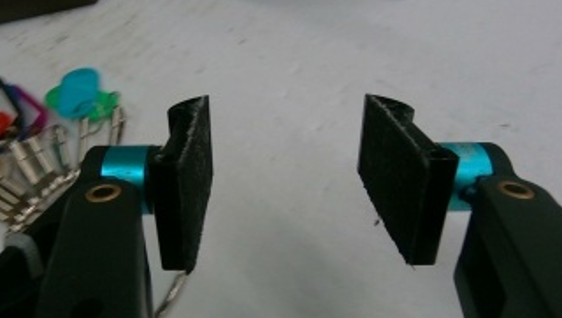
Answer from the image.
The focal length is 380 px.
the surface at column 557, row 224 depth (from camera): 2.7 in.
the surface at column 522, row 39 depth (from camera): 8.2 in.
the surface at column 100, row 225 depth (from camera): 2.5 in.
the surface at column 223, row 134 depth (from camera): 7.4 in.
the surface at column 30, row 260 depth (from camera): 2.7 in.
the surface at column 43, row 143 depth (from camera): 7.4 in.
